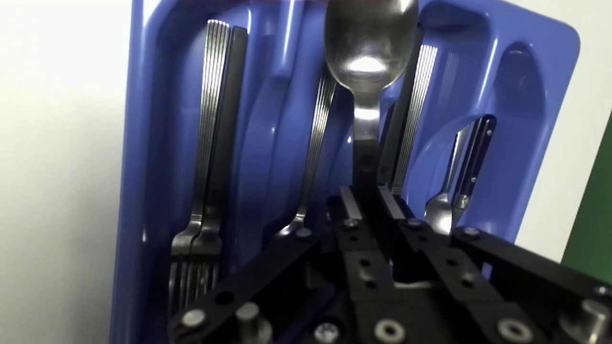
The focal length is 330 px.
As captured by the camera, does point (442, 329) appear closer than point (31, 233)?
Yes

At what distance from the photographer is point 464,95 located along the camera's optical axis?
0.220 m

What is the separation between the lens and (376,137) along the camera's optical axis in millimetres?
159

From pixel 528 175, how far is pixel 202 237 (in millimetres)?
238

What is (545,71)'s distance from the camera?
220 millimetres

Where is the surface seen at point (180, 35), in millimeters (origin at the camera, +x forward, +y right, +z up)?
(176, -64, 73)

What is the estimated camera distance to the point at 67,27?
176mm

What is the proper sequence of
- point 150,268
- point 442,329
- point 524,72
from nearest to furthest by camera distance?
point 442,329 < point 150,268 < point 524,72

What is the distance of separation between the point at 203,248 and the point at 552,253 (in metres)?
0.355

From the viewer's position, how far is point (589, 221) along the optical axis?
341mm

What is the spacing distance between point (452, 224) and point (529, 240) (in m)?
0.116

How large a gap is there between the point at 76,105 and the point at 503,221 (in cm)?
30.5

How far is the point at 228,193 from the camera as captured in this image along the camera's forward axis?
0.215 m

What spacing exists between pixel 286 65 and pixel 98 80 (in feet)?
0.356

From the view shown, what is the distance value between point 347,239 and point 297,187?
0.396 ft

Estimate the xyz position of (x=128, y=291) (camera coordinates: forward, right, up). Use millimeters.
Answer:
(177, -93, -65)

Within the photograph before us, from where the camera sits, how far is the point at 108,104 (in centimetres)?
19.0

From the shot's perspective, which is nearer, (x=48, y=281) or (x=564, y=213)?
(x=48, y=281)

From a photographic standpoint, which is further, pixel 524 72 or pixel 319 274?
pixel 524 72

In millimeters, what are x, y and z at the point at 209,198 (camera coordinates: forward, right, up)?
(209, -58, -17)

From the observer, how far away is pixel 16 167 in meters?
0.186

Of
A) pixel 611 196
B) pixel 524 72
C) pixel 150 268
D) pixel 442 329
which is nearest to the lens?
pixel 442 329

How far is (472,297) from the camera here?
0.081 metres
